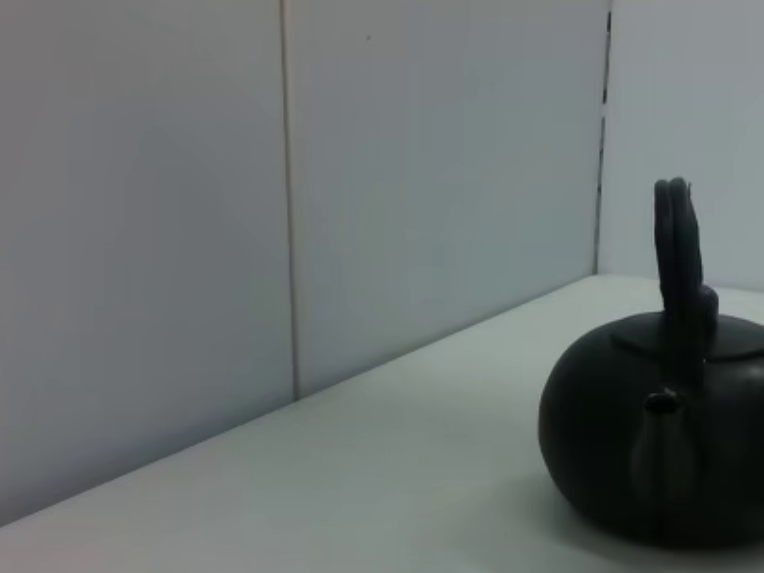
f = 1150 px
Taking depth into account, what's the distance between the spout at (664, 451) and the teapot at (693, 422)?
0.018 meters
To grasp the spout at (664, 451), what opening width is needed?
0.024 meters
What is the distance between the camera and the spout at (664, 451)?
0.464 meters
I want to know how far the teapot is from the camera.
0.471 meters
